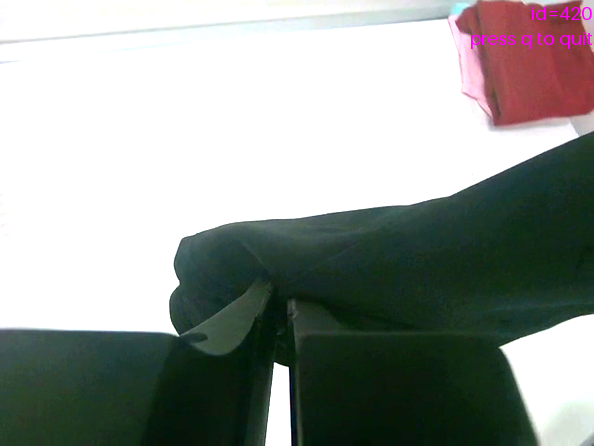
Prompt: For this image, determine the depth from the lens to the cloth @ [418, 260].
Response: 126 mm.

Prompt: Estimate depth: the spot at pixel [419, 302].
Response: 124 mm.

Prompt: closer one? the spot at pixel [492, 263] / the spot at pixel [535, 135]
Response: The spot at pixel [492, 263].

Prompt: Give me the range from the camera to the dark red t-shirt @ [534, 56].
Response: 585 mm.

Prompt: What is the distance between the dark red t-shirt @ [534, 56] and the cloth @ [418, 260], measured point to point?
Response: 641 mm.

